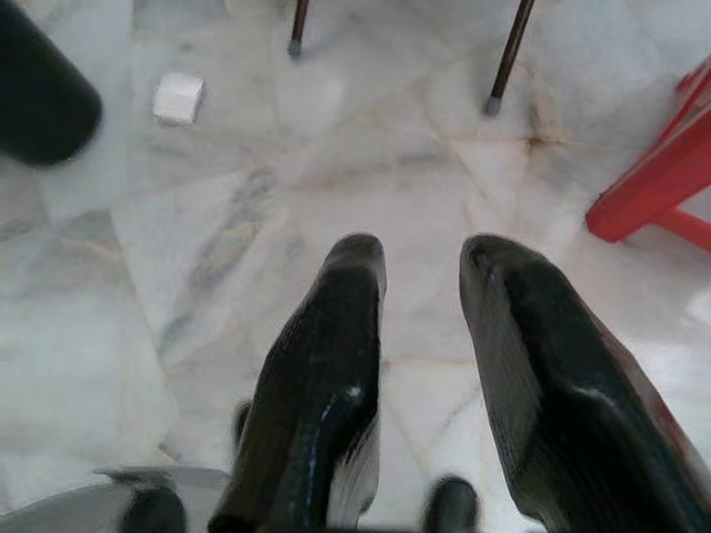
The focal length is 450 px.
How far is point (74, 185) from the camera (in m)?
0.922
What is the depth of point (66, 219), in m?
0.905
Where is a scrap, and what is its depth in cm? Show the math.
Pixel: (178, 97)
Edge pixels: (153, 95), (200, 101)
Size in pixels = √((200 - 153)² + (101 - 95)²) = 47 px
Real size ≈ 10.0 cm
Distance = focal length · real size / size in pixels = 450 · 10.0 / 47 = 95.7 cm
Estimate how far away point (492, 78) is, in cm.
81.8
